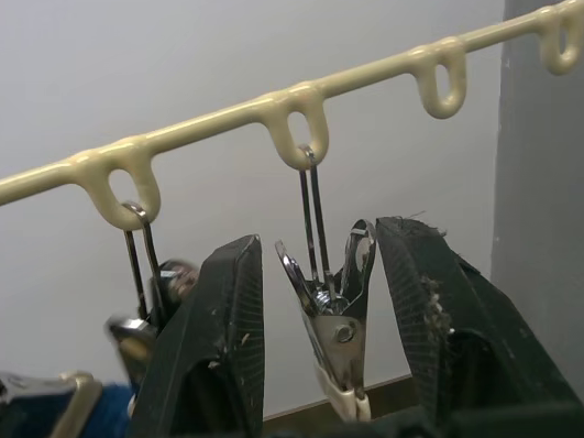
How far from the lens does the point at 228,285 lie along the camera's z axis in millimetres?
81

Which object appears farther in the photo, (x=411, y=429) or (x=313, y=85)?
(x=313, y=85)

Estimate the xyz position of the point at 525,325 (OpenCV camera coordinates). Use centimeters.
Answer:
(3.7, 1.7, 6.9)

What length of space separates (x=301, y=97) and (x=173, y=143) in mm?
47

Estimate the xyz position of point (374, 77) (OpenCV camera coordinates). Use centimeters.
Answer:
(3.1, -5.2, 16.0)

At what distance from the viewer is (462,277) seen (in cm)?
7.6

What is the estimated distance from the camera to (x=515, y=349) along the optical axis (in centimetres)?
6.5

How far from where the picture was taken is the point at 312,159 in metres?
0.145

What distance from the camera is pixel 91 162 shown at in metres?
0.132

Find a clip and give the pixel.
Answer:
(329, 324)

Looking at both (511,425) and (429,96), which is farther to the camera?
(429,96)

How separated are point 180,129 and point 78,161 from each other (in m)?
0.035

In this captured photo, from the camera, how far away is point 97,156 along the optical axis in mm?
134

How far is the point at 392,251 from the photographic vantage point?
0.305 ft

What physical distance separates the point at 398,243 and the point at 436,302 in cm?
1.9

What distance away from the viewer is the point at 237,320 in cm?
7.5

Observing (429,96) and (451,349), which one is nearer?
(451,349)
